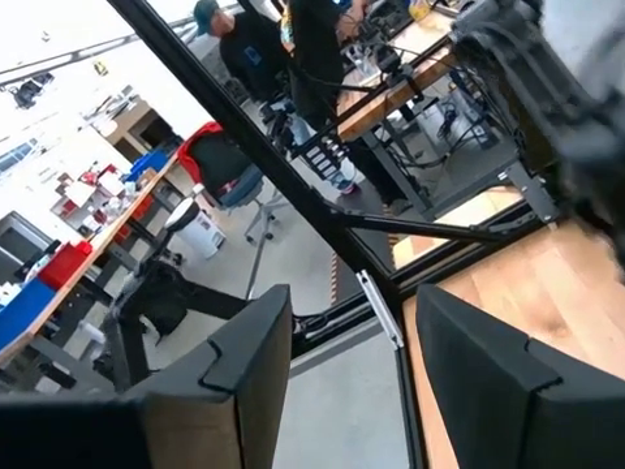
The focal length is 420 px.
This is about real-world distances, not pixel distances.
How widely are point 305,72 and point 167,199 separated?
3.565 meters

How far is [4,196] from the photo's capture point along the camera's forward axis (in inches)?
168.33

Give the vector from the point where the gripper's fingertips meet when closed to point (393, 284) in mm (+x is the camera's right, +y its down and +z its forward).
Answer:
(146, 80, 712)

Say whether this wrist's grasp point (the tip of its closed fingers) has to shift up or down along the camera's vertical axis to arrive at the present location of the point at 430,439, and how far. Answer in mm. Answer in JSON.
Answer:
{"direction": "down", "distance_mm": 265}

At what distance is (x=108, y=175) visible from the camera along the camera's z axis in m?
4.825

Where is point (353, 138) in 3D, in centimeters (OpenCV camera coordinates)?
(19.1, -44.5, 195.8)

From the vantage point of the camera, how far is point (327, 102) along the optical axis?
2123mm

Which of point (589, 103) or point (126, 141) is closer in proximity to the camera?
point (589, 103)

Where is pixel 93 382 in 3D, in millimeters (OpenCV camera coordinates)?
(-1695, 1142, 3282)

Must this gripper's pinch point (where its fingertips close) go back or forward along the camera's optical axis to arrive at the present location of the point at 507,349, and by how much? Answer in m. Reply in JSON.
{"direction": "back", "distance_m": 0.040}

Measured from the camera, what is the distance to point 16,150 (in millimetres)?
4461

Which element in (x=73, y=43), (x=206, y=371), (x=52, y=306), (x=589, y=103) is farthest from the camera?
(x=73, y=43)

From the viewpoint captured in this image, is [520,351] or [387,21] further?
[387,21]

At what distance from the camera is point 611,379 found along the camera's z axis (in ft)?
0.198

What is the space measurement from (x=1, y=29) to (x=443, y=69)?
346.9 cm

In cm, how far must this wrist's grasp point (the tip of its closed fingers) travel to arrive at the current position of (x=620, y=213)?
27.9

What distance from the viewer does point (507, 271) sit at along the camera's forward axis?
0.696m

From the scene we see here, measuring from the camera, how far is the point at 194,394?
0.188ft

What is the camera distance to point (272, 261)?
3.654 metres

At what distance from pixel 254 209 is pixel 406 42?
2723 millimetres

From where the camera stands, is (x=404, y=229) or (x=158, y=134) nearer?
(x=404, y=229)

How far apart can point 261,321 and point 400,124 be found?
11.073 ft

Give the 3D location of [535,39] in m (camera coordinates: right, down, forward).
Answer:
(0.202, -0.176, 0.375)

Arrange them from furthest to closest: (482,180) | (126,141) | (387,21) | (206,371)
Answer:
(126,141), (387,21), (482,180), (206,371)

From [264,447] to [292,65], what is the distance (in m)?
2.157

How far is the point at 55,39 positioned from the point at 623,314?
15.182 feet

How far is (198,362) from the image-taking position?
66 millimetres
